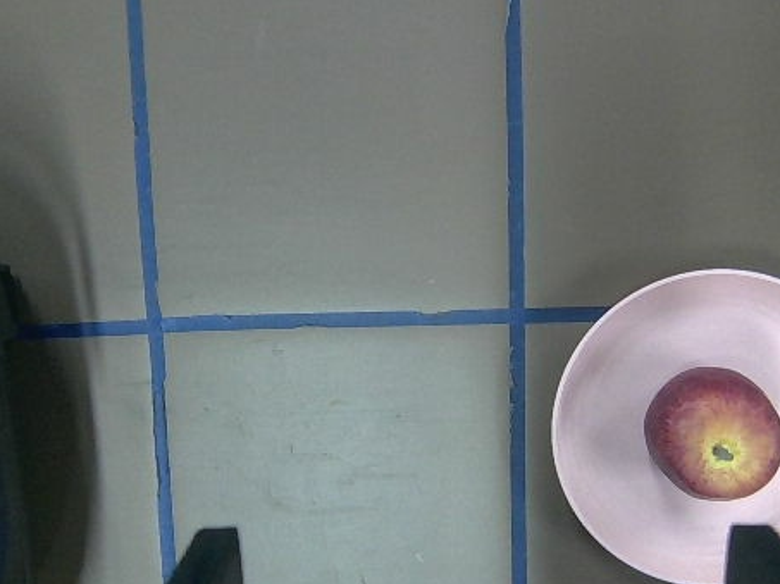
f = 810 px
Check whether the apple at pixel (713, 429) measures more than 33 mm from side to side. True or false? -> true
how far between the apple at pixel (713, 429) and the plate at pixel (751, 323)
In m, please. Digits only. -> 0.090
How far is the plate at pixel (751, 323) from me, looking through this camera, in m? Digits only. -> 0.494
